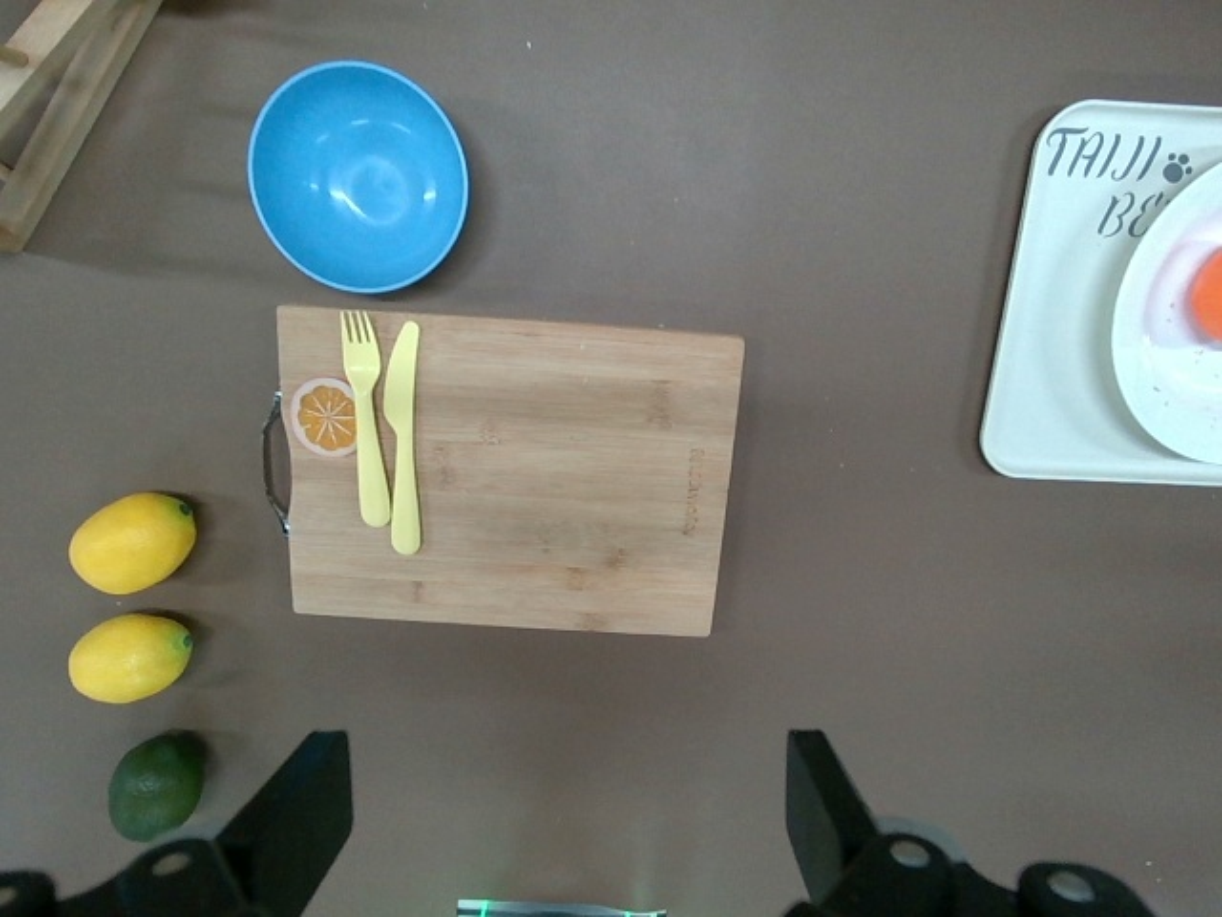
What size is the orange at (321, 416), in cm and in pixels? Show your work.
Physical size ≈ 5.4 cm
Opposite edges: (321, 379), (321, 453)
Size in the image = 453 - 379 = 74 px
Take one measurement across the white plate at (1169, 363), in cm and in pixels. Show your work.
Physical size ≈ 17.5 cm
Opposite edges: (1166, 209), (1166, 446)
Size in the image = 446 - 209 = 237 px
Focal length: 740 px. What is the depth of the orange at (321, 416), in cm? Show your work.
Distance = focal length * physical size / size in the image = 740 * 5.4 / 74 = 54.0 cm
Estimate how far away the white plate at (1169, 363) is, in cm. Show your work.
Distance = focal length * physical size / size in the image = 740 * 17.5 / 237 = 54.6 cm
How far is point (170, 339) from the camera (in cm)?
52.5
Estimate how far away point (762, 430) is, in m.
0.556
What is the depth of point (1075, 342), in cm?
54.2
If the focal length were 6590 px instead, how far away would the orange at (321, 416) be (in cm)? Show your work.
Distance = focal length * physical size / size in the image = 6590 * 5.4 / 74 = 480.9 cm
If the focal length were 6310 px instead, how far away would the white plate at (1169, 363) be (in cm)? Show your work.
Distance = focal length * physical size / size in the image = 6310 * 17.5 / 237 = 465.9 cm
